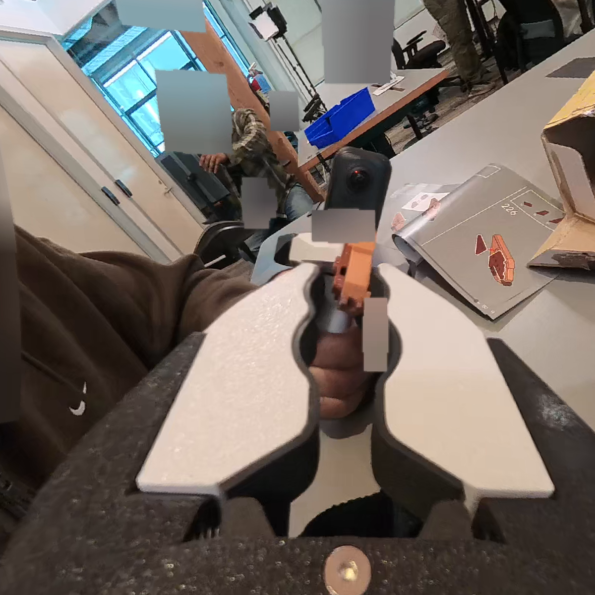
### What's the extra depth of the brown-sleeved person at pixel <104, 308> beyond the open instruction booklet at pixel <480, 246> in centimeters? A rough figure will do. Say it as you would aloud.
eleven centimetres

### Who's closer to the camera, point <58, 199> or point <80, 51>?
point <58, 199>

### What is the depth value of point <548, 536> in centimeters? A rough figure will do. Say it as you would aloud.
five centimetres

### Guess how far point <148, 477> is from the lens. Give it in centimeters. A rough figure will do. Say it as you would aloud.
seven centimetres

### Straight-line distance, the open instruction booklet at pixel <480, 246> to point <58, 199> in centimeters? A rough figure will do. Say it as you would aloud.
three hundred nine centimetres

### Quick one: depth of point <212, 230> in centimeters? A rough figure will do. Say it as you would aloud.
sixty-two centimetres

### How far does the brown-sleeved person at pixel <104, 308> sit from point <548, 536> in centimeters? A rough figure will do. Say it as you would aloud.
forty-four centimetres

